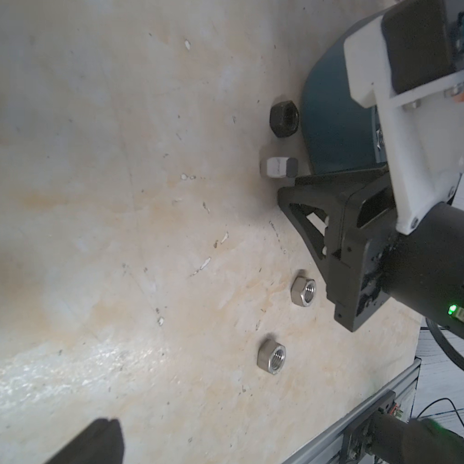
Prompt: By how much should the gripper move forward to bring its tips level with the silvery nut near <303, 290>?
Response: 16.5 cm.

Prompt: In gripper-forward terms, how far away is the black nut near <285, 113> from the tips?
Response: 17.4 cm.

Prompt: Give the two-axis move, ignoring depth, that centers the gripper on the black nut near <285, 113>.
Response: Right 2.3 cm, then up 7.1 cm.

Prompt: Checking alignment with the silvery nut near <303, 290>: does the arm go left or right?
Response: Right.

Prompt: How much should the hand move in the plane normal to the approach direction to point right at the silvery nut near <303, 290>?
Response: Right 4.4 cm, then down 6.4 cm.

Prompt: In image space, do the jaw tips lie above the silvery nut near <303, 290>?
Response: No.

